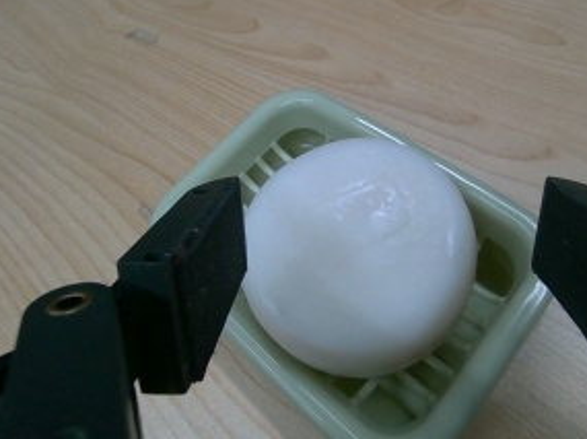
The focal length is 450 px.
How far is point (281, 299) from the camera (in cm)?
11.3
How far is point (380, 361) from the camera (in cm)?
10.8
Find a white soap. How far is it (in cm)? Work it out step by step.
Position in the image: (361, 252)
Opposite edges: (360, 139), (360, 376)
Span in pixels = 376 - 139 = 237 px
True span: about 6.4 cm
Distance = focal length * true span / span in pixels = 450 * 6.4 / 237 = 12.2 cm
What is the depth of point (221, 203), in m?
0.09
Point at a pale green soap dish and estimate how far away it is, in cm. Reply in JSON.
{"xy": [505, 326], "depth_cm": 11.8}
